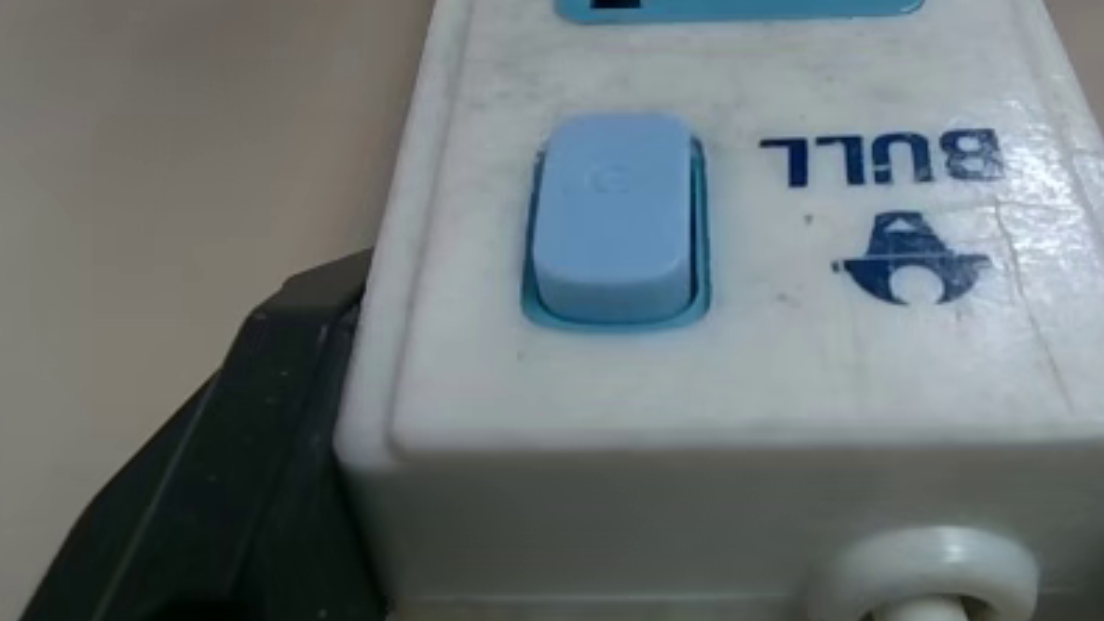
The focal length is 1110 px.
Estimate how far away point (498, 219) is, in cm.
8.0
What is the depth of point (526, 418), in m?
0.068
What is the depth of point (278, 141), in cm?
13.1
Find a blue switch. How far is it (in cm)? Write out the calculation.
Position in the image: (616, 216)
Edge pixels: (532, 219), (697, 219)
Size in the image = 697 − 532 = 165 px
True size ≈ 1.1 cm
Distance from the camera = focal length × true size / size in the image = 1110 × 1.1 / 165 = 7.4 cm
